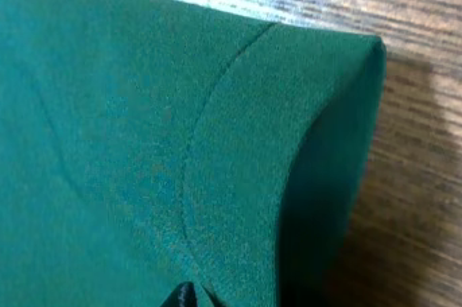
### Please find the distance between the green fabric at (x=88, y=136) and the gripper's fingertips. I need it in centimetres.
6.7 centimetres

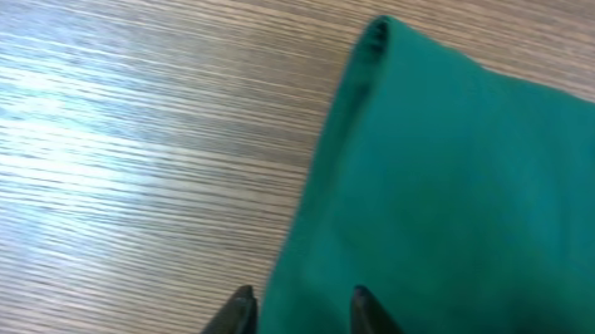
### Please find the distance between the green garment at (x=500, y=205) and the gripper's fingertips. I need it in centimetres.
12.9 centimetres

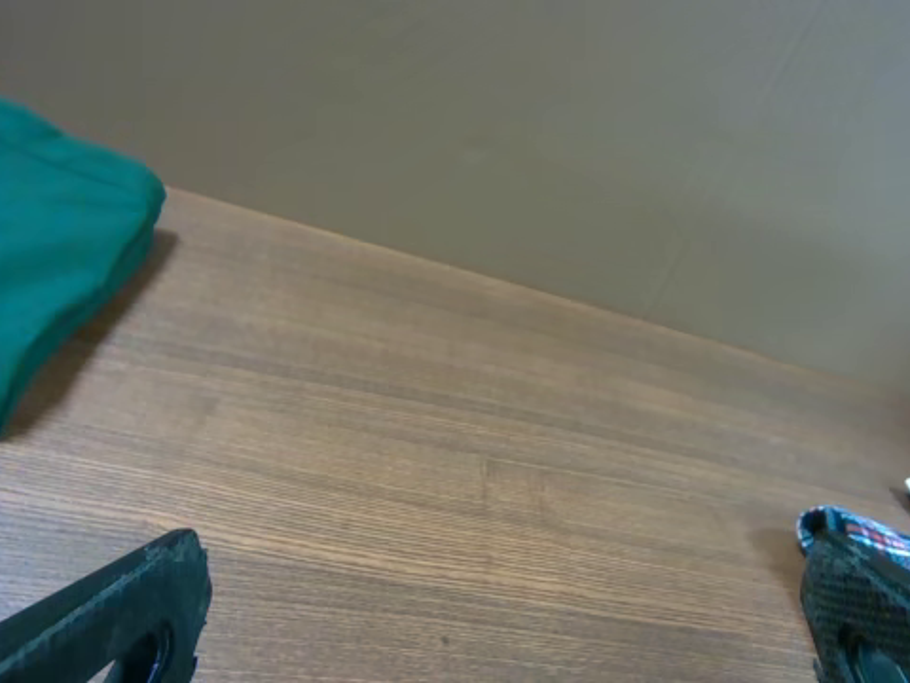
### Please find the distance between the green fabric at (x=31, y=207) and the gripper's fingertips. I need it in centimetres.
41.3 centimetres

